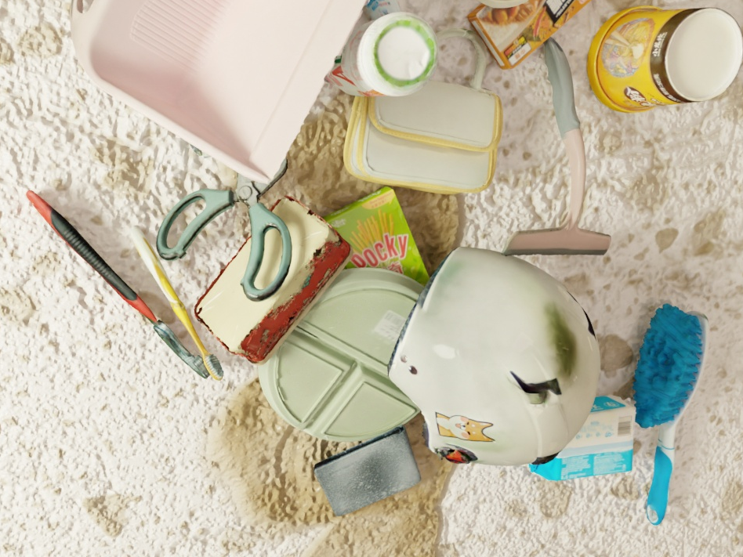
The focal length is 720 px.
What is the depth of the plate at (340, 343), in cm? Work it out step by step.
Edges: (345, 269), (345, 441)
Actual size across the view ≈ 19.9 cm
Size in pixels = 441 - 269 = 172 px
Depth = focal length × actual size / size in pixels = 720 × 19.9 / 172 = 83.3 cm
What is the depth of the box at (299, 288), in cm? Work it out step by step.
Edges: (322, 219), (220, 342)
Actual size across the view ≈ 17.0 cm
Size in pixels = √((322 - 220)² + (342 - 219)²) = 160 px
Depth = focal length × actual size / size in pixels = 720 × 17.0 / 160 = 76.5 cm
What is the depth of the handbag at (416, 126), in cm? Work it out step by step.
Edges: (443, 31), (443, 194)
Actual size across the view ≈ 17.7 cm
Size in pixels = 194 - 31 = 163 px
Depth = focal length × actual size / size in pixels = 720 × 17.7 / 163 = 78.2 cm
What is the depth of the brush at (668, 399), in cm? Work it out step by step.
Edges: (701, 313), (648, 520)
Actual size across the view ≈ 27.7 cm
Size in pixels = √((701 - 648)² + (520 - 313)²) = 214 px
Depth = focal length × actual size / size in pixels = 720 × 27.7 / 214 = 93.2 cm
